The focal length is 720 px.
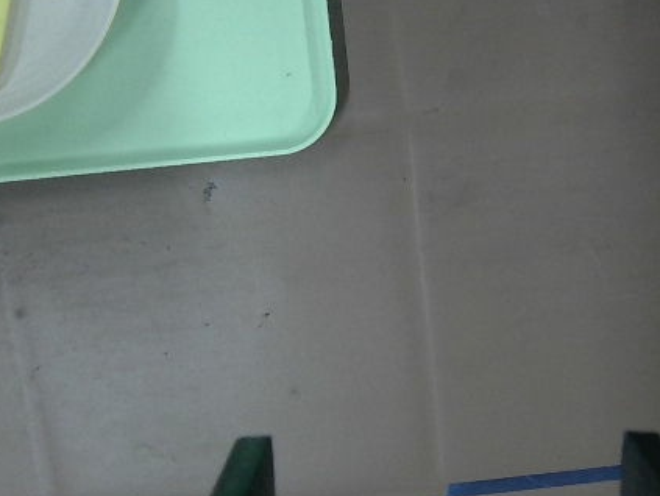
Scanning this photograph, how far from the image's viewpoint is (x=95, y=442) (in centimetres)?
47.1

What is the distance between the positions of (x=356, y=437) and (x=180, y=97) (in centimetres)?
23.3

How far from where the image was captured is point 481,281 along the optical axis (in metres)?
0.436

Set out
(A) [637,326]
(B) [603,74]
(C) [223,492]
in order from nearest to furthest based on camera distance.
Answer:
(C) [223,492] < (B) [603,74] < (A) [637,326]

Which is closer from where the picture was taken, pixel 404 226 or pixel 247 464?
pixel 247 464

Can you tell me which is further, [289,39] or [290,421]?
[290,421]

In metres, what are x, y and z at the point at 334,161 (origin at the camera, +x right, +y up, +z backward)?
(0.003, 0.051, -0.424)

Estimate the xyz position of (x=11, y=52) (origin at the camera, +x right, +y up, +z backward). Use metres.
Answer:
(-0.179, 0.111, -0.418)

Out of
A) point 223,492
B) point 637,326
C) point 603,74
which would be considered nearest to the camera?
point 223,492

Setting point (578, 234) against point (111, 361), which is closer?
point (578, 234)

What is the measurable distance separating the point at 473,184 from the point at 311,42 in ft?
0.410

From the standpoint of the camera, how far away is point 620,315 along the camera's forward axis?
43.6cm

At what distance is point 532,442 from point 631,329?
3.72 inches

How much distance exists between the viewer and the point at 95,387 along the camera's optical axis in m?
0.463

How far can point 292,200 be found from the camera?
430mm

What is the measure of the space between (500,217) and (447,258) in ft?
0.131

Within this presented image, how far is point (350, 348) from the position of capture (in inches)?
17.69

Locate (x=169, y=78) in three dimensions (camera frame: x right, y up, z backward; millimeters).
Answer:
(-91, 97, -417)

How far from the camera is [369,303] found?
44.2 cm

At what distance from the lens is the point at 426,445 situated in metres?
0.462

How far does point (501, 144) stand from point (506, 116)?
0.054 ft

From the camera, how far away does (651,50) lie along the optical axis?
0.399m

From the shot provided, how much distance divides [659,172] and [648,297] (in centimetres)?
7.7
